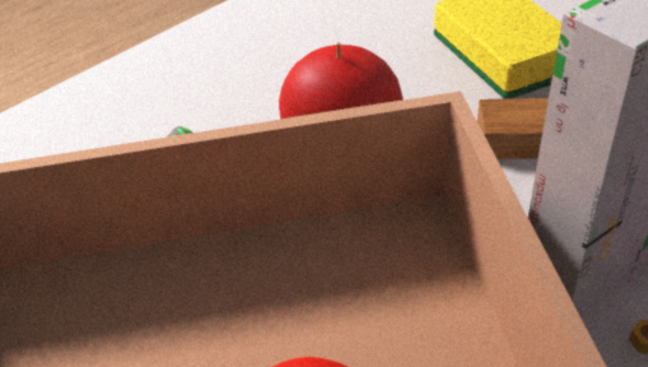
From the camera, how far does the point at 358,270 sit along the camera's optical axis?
48.3cm

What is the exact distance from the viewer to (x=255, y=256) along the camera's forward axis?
1.625 ft

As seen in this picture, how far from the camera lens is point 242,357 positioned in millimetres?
441

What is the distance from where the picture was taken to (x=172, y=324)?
18.10 inches

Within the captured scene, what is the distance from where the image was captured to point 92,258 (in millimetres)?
501

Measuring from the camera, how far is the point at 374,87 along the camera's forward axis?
0.511m

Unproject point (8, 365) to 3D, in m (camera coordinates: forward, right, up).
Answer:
(0.444, -0.171, -0.098)

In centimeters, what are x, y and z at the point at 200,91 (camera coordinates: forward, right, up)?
(62.9, -9.3, 6.9)

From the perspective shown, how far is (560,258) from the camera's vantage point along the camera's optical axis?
425mm

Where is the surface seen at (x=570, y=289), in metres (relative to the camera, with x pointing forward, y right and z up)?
(0.429, 0.127, -0.055)

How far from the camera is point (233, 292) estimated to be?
47.5 cm

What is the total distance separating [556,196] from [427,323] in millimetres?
101

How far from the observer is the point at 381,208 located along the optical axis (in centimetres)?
52.1
